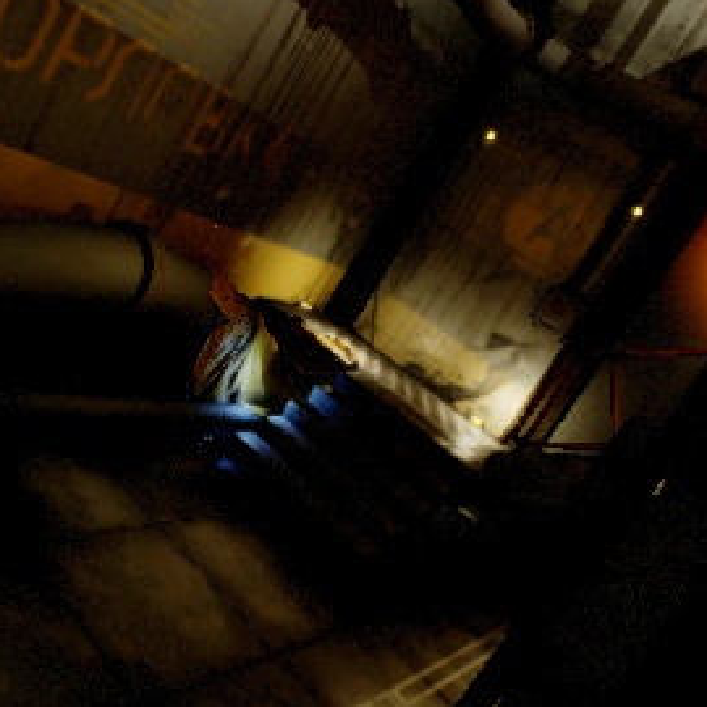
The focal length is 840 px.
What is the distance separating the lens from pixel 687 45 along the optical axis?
37.1 ft

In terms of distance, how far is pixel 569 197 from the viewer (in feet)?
38.8

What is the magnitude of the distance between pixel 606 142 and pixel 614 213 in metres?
1.04

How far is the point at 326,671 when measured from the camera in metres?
6.65

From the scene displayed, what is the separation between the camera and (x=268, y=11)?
8770 mm

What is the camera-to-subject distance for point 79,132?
7.81 meters

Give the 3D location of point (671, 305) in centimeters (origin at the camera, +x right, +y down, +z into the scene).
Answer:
(398, -65, 1113)

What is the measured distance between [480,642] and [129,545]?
4.00 m

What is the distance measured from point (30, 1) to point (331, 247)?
633cm

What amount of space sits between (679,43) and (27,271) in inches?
356

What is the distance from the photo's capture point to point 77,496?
6715 millimetres

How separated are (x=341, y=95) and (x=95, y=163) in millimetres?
3653

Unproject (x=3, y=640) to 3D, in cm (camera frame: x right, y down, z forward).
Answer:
(-209, 169, 488)

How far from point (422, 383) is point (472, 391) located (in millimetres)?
747

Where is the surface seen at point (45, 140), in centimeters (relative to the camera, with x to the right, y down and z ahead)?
(-293, -203, 757)

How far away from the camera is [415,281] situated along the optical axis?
42.0 feet

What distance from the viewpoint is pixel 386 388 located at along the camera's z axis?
427 inches

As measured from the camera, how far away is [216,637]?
6174mm
